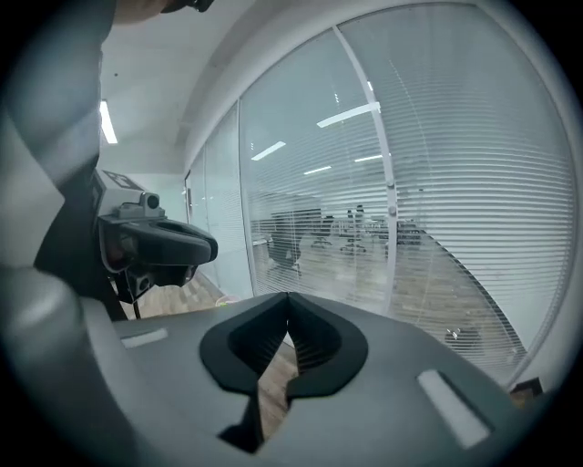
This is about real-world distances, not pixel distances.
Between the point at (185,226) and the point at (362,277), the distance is 61 cm.
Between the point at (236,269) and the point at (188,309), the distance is 82 cm.
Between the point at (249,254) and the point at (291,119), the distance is 95 cm.
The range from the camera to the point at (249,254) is 102 cm.
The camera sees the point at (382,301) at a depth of 48 cm.
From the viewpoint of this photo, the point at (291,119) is 64 cm away.
